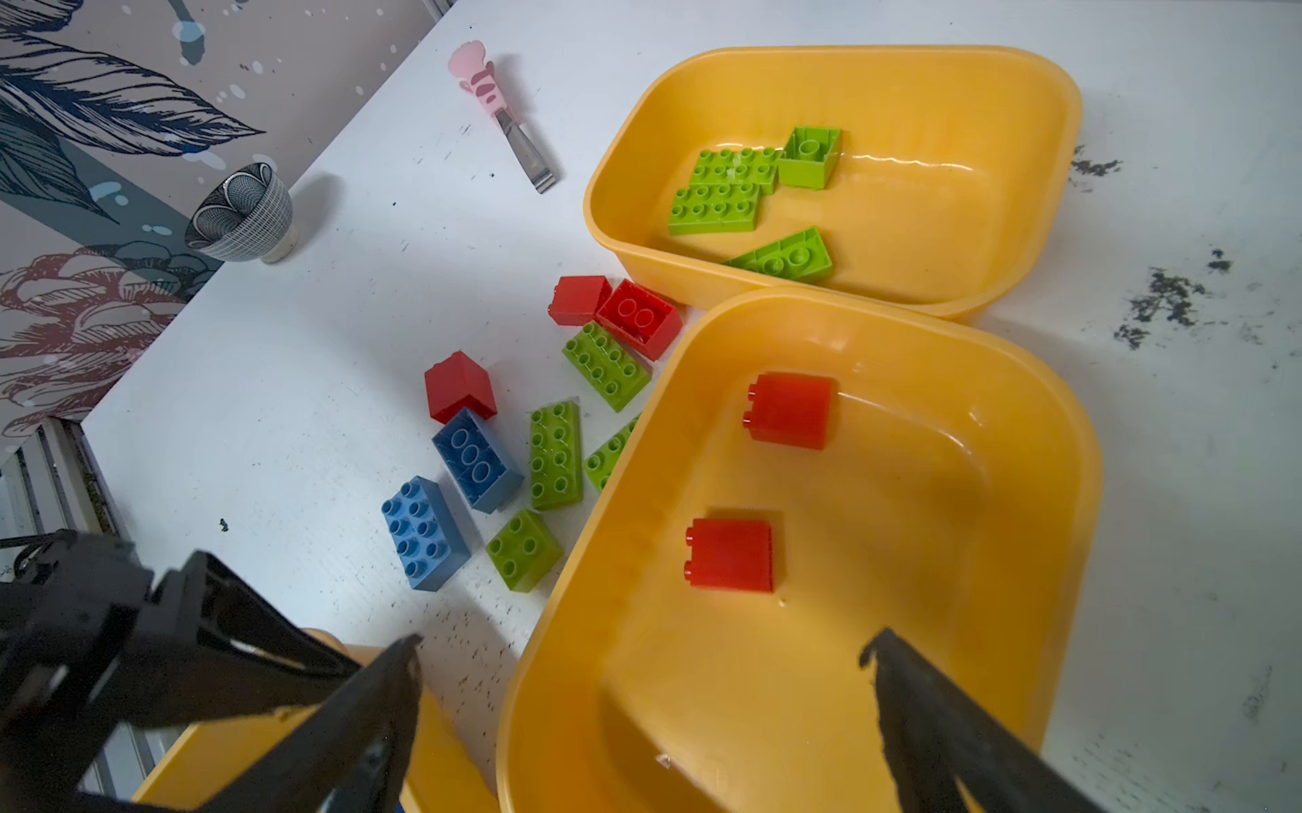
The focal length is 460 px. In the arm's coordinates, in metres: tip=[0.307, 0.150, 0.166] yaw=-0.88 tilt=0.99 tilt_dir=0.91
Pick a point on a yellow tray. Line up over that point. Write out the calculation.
Yellow tray: pixel (689, 698)
Going straight down, the gripper lands at: (743, 659)
Offset right in the image ≈ -0.028 m
Offset up in the image ≈ -0.015 m
Image right, in the arm's axes = (cos(yaw), sin(yaw)) = (cos(-0.88), sin(-0.88)) = (0.637, -0.771)
Image up, in the arm's axes = (-sin(yaw), cos(yaw)) = (0.771, 0.637)
Move = offset right × image right + offset up × image up = -0.028 × (0.637, -0.771) + (-0.015) × (0.771, 0.637) = (-0.029, 0.012) m
Target = tip + move = (0.307, 0.150) + (-0.029, 0.012) = (0.278, 0.162) m
Distance to move = √((-0.029)² + 0.012²) = 0.031 m
Already lined up (within 0.02 m)? 0.031 ≥ 0.02, so no
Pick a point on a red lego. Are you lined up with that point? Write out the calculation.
Red lego: pixel (793, 399)
Going straight down, the gripper lands at: (743, 659)
Offset right in the image ≈ 0.041 m
Offset up in the image ≈ 0.115 m
Image right, in the arm's axes = (cos(yaw), sin(yaw)) = (cos(-0.88), sin(-0.88)) = (0.637, -0.771)
Image up, in the arm's axes = (-sin(yaw), cos(yaw)) = (0.771, 0.637)
Move = offset right × image right + offset up × image up = 0.041 × (0.637, -0.771) + 0.115 × (0.771, 0.637) = (0.115, 0.042) m
Target = tip + move = (0.307, 0.150) + (0.115, 0.042) = (0.422, 0.192) m
Distance to move = √(0.115² + 0.042²) = 0.122 m
Lined up (within 0.02 m)? 0.122 ≥ 0.02, so no
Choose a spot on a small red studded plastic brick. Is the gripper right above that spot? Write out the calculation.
Small red studded plastic brick: pixel (458, 385)
Going straight down, the gripper lands at: (743, 659)
Offset right in the image ≈ -0.175 m
Offset up in the image ≈ 0.157 m
Image right, in the arm's axes = (cos(yaw), sin(yaw)) = (cos(-0.88), sin(-0.88)) = (0.637, -0.771)
Image up, in the arm's axes = (-sin(yaw), cos(yaw)) = (0.771, 0.637)
Move = offset right × image right + offset up × image up = -0.175 × (0.637, -0.771) + 0.157 × (0.771, 0.637) = (0.010, 0.235) m
Target = tip + move = (0.307, 0.150) + (0.010, 0.235) = (0.317, 0.385) m
Distance to move = √(0.010² + 0.235²) = 0.235 m
Lined up (within 0.02 m)? 0.235 ≥ 0.02, so no
